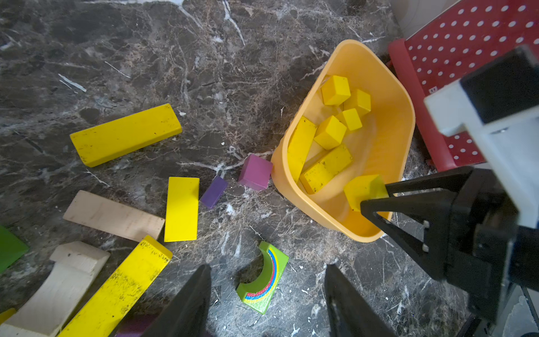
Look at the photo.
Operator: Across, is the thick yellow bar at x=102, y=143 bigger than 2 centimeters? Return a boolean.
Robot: True
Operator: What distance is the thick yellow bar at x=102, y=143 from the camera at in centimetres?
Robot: 17.8
